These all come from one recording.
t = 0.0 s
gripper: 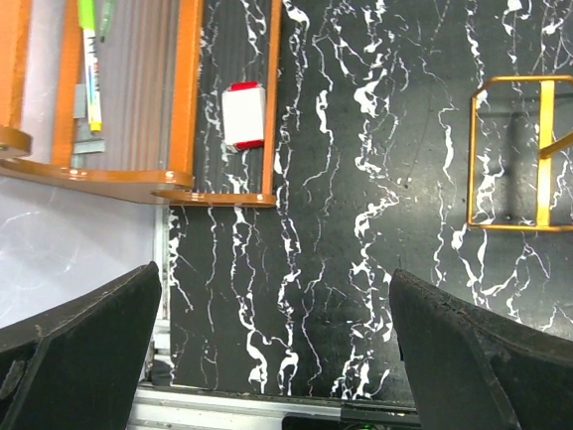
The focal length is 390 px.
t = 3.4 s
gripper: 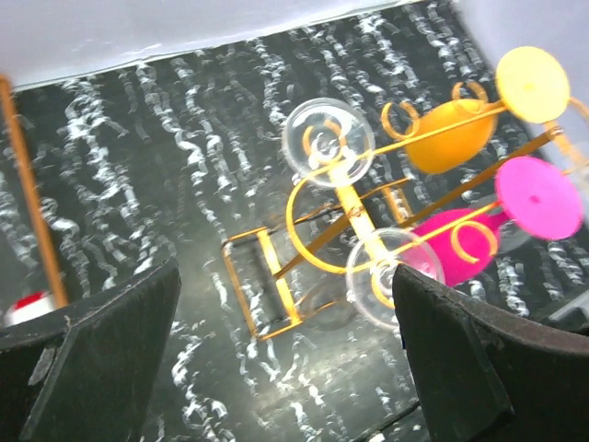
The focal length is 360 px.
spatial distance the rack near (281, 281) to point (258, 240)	87 mm
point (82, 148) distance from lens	557 mm
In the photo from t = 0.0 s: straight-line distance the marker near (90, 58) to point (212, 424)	441 mm
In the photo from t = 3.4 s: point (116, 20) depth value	553 mm
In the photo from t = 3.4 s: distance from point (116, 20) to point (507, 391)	670 mm
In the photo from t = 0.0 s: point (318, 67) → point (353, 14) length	74 mm
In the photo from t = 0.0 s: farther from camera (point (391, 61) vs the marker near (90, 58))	point (391, 61)
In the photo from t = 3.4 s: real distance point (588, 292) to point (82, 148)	960 mm
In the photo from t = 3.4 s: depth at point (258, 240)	581 mm
